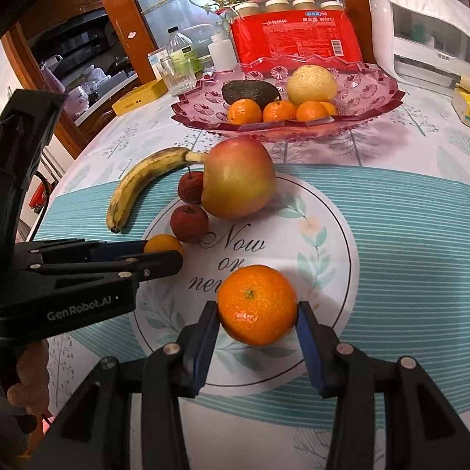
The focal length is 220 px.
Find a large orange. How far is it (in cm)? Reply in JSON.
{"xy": [257, 299], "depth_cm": 10.4}
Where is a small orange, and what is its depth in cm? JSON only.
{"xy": [243, 111], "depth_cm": 21.4}
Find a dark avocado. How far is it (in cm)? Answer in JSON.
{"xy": [263, 92], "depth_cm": 22.4}
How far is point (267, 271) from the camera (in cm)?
11.5
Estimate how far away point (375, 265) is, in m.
0.147
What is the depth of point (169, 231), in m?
0.203
